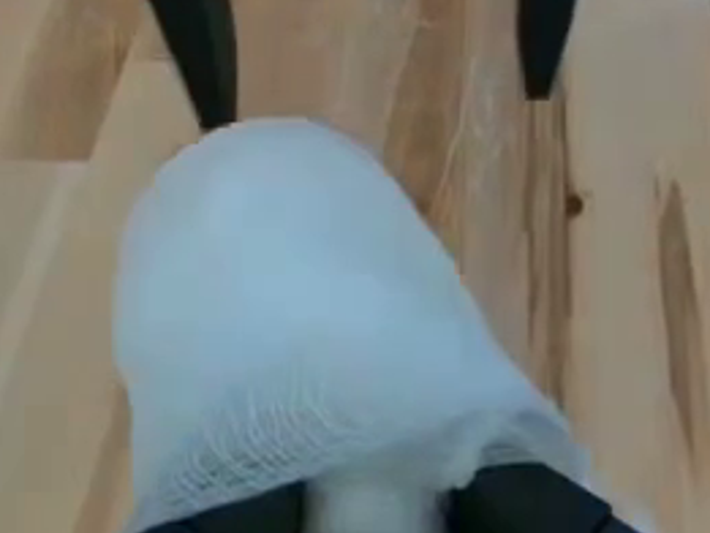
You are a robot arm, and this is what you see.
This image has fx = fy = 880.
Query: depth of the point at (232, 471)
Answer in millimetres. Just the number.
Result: 82
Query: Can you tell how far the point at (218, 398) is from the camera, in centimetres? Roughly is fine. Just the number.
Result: 10
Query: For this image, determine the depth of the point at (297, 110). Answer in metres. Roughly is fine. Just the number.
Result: 0.32
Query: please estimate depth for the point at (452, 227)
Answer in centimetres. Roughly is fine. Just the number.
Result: 29
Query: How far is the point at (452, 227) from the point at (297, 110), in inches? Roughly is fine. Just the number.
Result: 3
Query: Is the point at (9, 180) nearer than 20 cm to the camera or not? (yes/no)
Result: no
